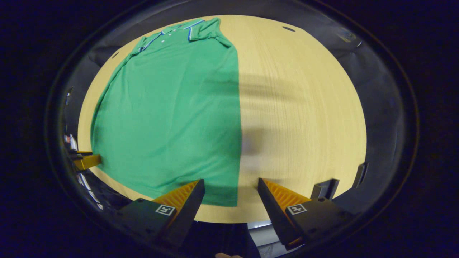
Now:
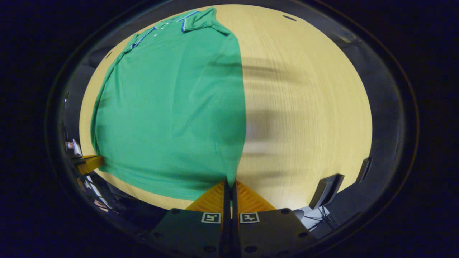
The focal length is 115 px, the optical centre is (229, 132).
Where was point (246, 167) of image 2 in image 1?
[241, 177]
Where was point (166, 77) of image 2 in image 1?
[168, 86]
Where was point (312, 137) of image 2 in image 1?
[305, 147]
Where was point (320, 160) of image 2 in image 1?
[313, 170]
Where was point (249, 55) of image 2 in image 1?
[247, 68]
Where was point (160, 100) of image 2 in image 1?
[161, 108]
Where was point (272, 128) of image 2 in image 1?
[266, 139]
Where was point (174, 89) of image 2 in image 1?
[175, 99]
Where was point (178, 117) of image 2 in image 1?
[177, 126]
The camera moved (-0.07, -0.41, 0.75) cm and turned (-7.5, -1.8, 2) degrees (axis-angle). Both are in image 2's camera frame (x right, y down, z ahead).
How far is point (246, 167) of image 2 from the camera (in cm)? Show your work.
Match in image 1: (241, 177)
Lens distortion: too large to triangulate
Depth ≈ 13.0 cm
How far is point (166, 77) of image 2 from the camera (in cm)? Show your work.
Match in image 1: (168, 86)
Lens distortion: too large to triangulate
Depth ≈ 12.5 cm
